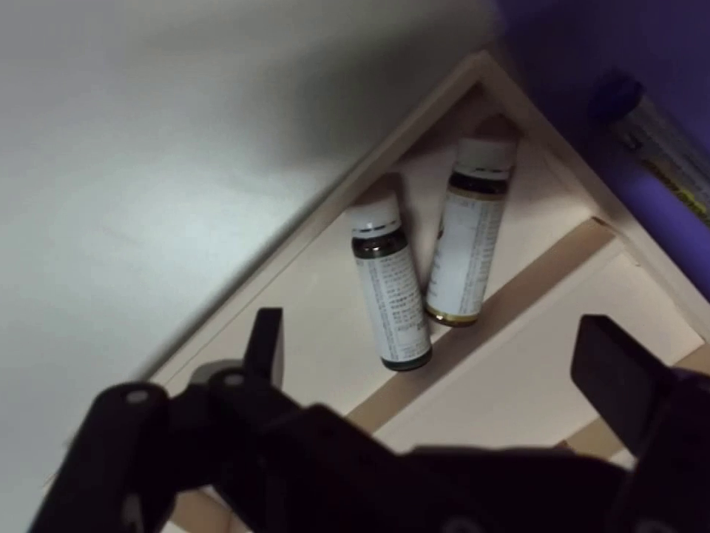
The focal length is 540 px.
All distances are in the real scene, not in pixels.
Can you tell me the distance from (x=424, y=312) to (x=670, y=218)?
0.111 metres

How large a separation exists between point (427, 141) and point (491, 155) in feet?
0.087

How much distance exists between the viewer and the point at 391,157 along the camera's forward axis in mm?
214

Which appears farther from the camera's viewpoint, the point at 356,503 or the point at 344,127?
the point at 344,127

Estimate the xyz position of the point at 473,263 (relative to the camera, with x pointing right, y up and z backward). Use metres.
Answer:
(0.048, 0.001, -0.223)

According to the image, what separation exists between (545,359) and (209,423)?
190 mm

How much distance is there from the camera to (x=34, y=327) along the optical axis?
256mm

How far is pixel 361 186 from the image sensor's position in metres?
0.220

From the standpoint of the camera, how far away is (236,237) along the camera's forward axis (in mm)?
242

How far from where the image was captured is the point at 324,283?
0.798 ft

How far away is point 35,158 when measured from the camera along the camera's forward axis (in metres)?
0.226

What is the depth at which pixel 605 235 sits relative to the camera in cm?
22.0

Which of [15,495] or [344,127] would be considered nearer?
[344,127]

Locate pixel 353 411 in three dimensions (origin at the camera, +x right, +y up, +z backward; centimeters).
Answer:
(-0.1, -7.2, -27.0)

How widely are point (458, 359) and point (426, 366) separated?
17 mm

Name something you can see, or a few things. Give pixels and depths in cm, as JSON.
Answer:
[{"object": "white-labelled vial", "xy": [397, 304], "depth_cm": 22.4}]

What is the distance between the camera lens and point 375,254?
0.219 m

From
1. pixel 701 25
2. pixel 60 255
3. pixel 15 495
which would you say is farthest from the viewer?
pixel 15 495
